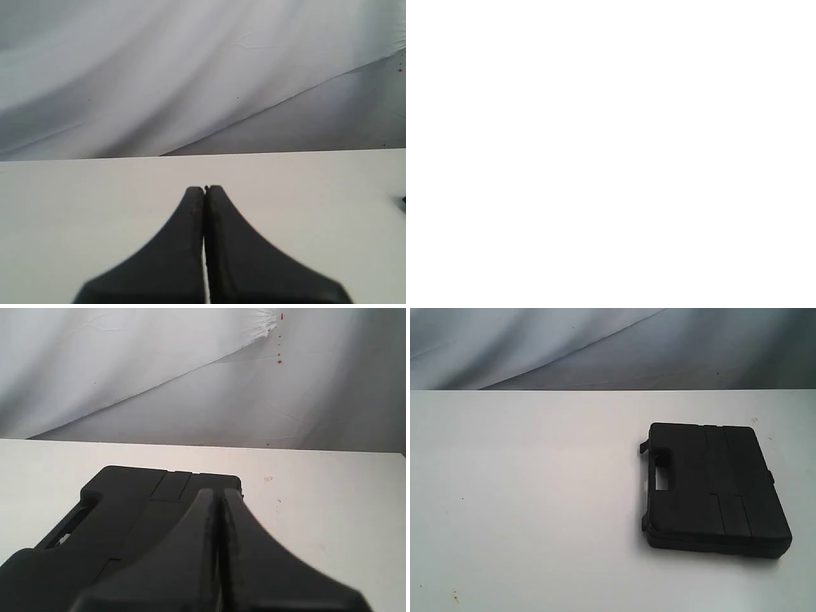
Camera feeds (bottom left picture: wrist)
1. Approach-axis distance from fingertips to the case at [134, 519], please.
Approximately 0.234 meters.
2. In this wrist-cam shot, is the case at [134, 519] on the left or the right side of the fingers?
My answer: left.
